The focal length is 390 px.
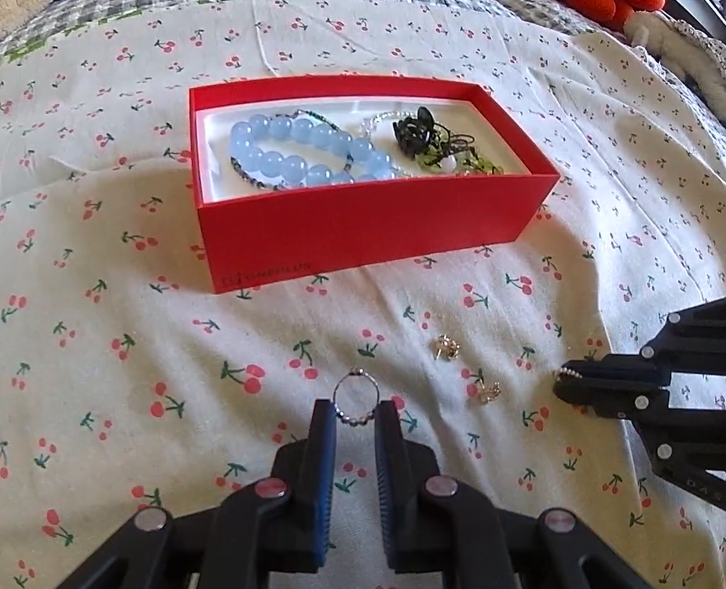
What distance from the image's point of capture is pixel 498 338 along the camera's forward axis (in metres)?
0.187

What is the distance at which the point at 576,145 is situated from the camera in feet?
1.022

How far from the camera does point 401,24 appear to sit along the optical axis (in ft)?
1.093

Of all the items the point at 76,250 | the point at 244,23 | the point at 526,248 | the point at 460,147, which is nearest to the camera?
the point at 76,250

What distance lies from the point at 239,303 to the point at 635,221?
0.318 metres

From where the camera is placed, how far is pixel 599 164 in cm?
30.7

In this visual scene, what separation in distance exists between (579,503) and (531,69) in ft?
1.324

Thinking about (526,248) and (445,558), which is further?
(526,248)

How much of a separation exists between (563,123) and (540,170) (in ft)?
0.638

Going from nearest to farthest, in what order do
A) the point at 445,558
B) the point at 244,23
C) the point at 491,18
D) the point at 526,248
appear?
the point at 445,558, the point at 526,248, the point at 244,23, the point at 491,18

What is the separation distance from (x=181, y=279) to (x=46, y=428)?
95mm

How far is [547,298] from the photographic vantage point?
205mm

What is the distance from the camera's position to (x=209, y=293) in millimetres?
170

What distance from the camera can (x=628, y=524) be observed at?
138 mm

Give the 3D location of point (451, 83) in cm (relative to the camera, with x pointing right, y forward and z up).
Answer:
(5.6, 21.7, 13.4)

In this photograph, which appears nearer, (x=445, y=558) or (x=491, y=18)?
(x=445, y=558)

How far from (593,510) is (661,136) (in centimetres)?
40.7

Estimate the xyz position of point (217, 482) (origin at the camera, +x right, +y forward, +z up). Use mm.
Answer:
(-54, 126, -70)

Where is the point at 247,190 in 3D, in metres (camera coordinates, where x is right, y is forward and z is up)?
(-0.049, 0.157, 0.045)

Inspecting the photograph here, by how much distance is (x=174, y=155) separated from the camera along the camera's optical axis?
0.209 m

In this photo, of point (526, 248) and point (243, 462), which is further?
point (526, 248)

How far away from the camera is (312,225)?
15.5cm
